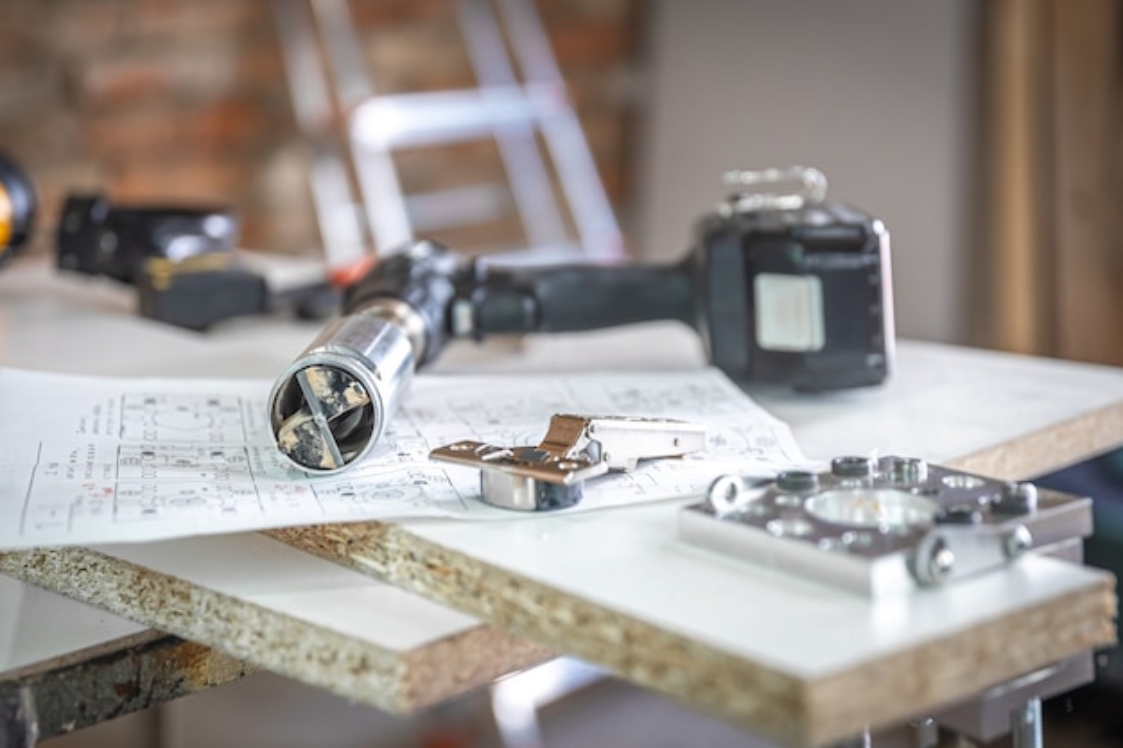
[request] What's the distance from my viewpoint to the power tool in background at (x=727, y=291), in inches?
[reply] The power tool in background at (x=727, y=291) sits about 40.6 inches away.
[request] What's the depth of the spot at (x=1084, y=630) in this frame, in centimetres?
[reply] Approximately 74.3 centimetres.
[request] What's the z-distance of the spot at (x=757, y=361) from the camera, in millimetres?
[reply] Depth: 1025 millimetres.
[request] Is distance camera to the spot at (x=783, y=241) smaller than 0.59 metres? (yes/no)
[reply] No
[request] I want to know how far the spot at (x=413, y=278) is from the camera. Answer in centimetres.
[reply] Depth: 103.3 centimetres.
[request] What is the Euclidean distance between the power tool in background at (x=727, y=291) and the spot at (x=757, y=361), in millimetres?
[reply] About 32 millimetres apart.
